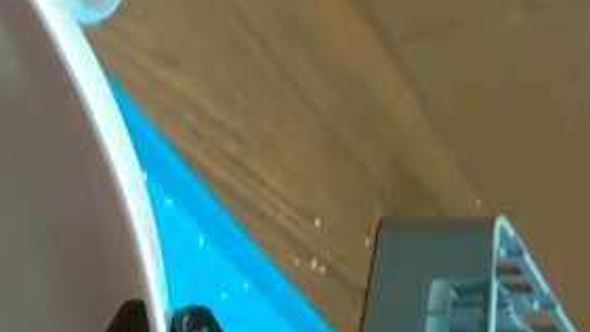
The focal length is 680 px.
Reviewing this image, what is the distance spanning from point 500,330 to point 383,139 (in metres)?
0.239

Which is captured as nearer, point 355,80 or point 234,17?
point 234,17

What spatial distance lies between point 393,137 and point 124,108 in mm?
400

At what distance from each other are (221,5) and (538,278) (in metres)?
0.409

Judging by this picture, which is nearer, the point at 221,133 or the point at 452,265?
the point at 221,133

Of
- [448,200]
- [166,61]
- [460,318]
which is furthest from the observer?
[448,200]

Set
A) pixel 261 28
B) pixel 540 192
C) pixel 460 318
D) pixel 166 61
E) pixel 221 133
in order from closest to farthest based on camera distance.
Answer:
1. pixel 166 61
2. pixel 221 133
3. pixel 261 28
4. pixel 460 318
5. pixel 540 192

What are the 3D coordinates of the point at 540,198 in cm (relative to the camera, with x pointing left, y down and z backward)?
(-29.3, 3.6, -91.1)

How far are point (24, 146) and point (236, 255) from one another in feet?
1.200

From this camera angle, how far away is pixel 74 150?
0.099m

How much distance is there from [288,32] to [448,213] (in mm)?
346

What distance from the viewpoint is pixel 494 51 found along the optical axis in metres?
0.729

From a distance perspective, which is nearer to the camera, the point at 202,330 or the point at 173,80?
the point at 202,330

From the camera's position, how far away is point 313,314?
1.699ft

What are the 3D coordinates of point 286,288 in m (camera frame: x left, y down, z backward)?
(0.008, 0.084, -0.493)

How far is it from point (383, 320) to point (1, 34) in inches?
21.64

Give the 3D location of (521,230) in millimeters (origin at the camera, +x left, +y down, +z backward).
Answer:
(-289, 80, -975)

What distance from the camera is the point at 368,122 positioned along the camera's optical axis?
2.244ft

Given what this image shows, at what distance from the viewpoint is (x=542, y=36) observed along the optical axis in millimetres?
703

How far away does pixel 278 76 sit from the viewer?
555 mm

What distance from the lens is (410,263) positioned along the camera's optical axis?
636 millimetres

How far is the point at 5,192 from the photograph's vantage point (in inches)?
4.15

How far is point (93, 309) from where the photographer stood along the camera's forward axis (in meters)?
0.105
